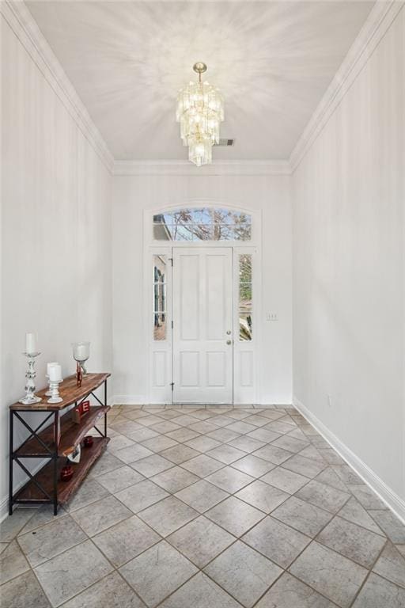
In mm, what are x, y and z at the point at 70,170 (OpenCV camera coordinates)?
(-1303, -1311, 3271)

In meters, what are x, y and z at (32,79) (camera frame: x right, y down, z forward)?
(-1.28, -1.70, 2.52)

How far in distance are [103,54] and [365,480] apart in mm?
3961

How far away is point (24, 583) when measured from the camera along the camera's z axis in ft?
5.42

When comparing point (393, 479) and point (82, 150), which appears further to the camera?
point (82, 150)

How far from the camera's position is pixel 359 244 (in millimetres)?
2680

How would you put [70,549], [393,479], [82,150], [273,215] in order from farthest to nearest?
[273,215] > [82,150] > [393,479] > [70,549]

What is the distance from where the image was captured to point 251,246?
4.72m

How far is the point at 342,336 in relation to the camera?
3.00m

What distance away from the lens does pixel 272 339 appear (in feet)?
15.4

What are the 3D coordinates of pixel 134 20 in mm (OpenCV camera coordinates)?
(-484, -2008, 2355)

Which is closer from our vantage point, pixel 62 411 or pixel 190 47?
pixel 190 47

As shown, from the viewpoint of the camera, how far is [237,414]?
4238mm

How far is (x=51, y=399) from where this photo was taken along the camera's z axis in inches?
90.4

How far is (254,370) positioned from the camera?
4699 millimetres

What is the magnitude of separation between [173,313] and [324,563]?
11.0 feet

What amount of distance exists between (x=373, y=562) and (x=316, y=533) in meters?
0.32

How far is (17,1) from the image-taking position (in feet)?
7.16

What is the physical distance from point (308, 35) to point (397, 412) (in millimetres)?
2793

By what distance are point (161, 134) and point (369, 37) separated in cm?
226

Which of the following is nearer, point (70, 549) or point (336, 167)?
point (70, 549)

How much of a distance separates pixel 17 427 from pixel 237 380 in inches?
118

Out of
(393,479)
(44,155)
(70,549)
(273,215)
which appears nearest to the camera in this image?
(70,549)
